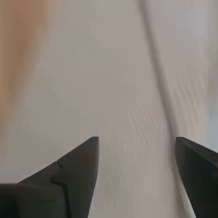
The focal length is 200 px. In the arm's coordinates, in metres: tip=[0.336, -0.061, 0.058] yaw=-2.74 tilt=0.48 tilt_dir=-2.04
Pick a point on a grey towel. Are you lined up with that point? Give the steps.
Grey towel: at (105, 91)
Going straight down, the gripper lands at: (101, 126)
Offset right in the picture ~ 0.005 m
Offset up in the picture ~ 0.032 m
Picture right, in the arm's axes = (cos(yaw), sin(yaw)) = (cos(-2.74), sin(-2.74)) = (-0.920, -0.391)
Picture up, in the arm's axes = (-sin(yaw), cos(yaw)) = (0.391, -0.920)
Move = offset right * picture right + offset up * picture up = 0.005 * (-0.920, -0.391) + 0.032 * (0.391, -0.920) = (0.008, -0.031) m
Goal = tip + move = (0.336, -0.061) + (0.008, -0.031) = (0.344, -0.092) m
Length of the move = sqrt(0.008**2 + (-0.031)**2) = 0.032 m
Lined up (within 0.02 m)? 0.032 >= 0.02, so no
